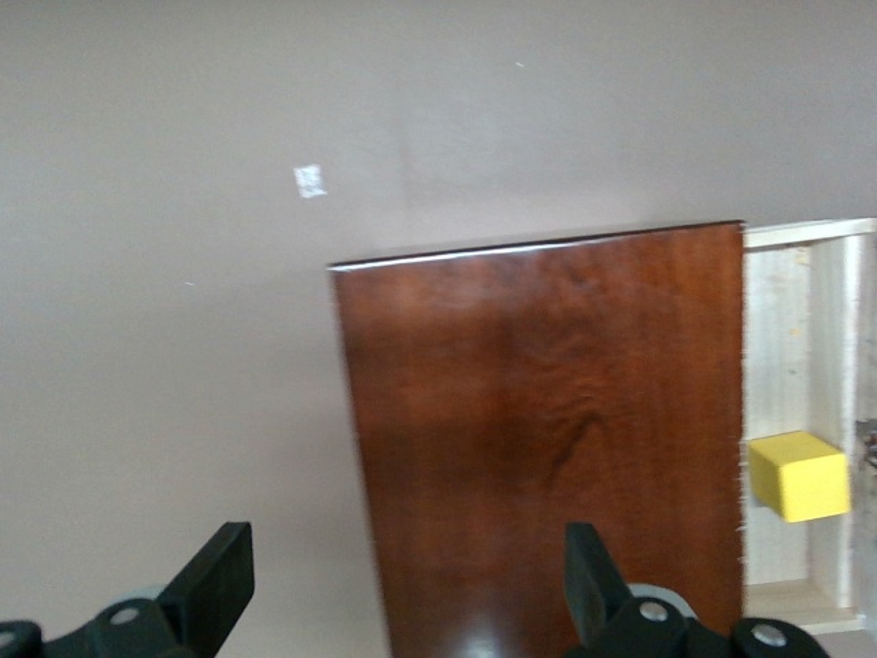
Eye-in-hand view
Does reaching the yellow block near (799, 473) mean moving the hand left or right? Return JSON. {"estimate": "right"}
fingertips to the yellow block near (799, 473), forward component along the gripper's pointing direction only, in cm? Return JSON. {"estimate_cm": 22.6}
